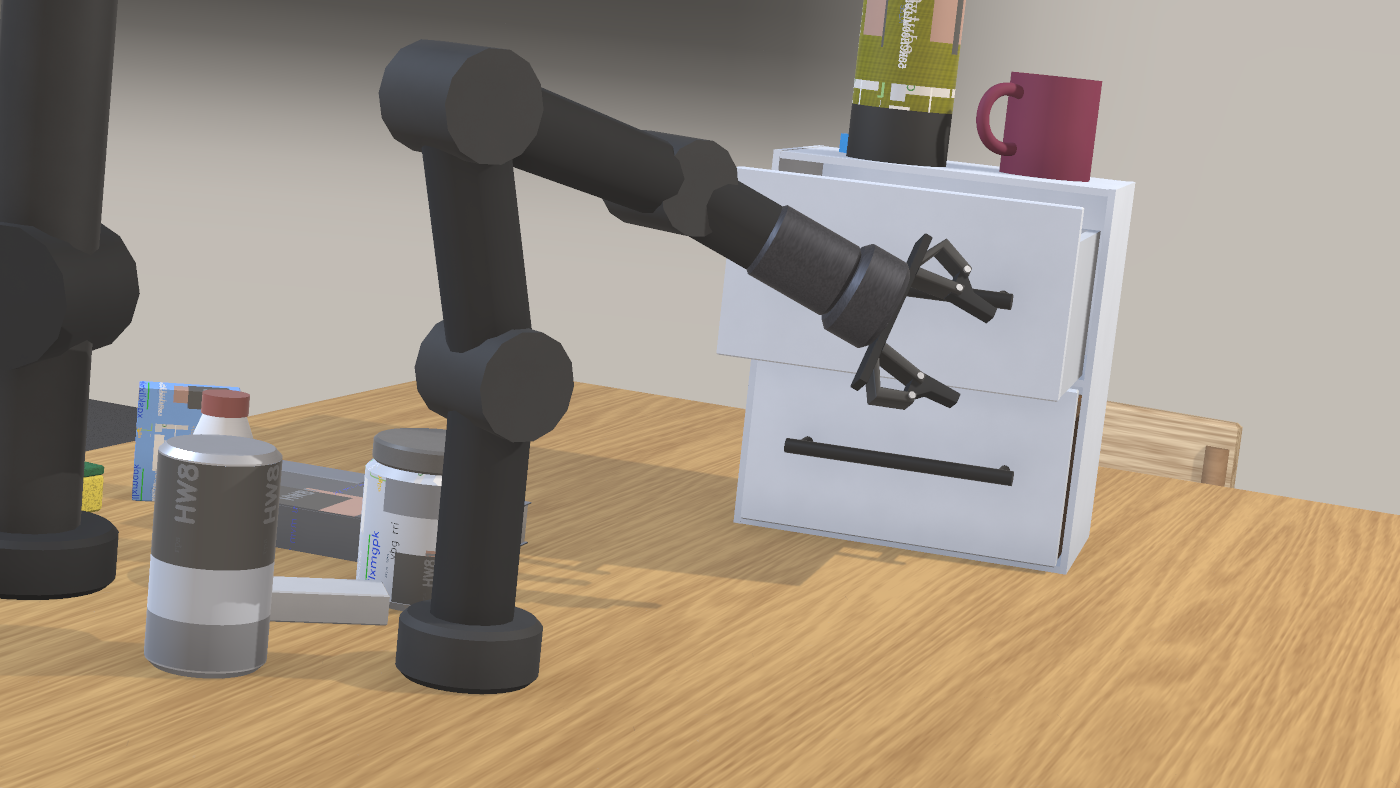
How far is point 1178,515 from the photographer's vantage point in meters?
2.06

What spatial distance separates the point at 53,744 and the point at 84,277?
13.47 inches

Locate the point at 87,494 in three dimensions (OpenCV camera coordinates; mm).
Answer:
(-417, 68, 1638)

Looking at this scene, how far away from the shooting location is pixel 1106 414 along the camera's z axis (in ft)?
9.31

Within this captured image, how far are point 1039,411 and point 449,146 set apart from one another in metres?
0.65

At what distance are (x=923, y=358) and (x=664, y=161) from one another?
0.28 meters

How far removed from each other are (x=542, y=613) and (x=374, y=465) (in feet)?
0.46

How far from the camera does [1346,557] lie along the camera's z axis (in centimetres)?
195.4

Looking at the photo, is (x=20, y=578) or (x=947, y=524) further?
(x=947, y=524)

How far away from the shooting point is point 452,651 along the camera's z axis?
130.3 centimetres

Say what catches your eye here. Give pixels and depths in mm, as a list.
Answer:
- block (329, 601): 1421 mm

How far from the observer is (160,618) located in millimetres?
1286

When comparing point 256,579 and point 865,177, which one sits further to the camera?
point 865,177

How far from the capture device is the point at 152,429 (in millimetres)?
1691

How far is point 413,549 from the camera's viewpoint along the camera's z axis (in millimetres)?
1458

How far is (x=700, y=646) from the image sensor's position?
57.55 inches

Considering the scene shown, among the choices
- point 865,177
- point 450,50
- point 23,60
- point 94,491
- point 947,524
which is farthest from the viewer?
point 865,177

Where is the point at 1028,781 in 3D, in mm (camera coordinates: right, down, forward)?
(172, 203, 1258)
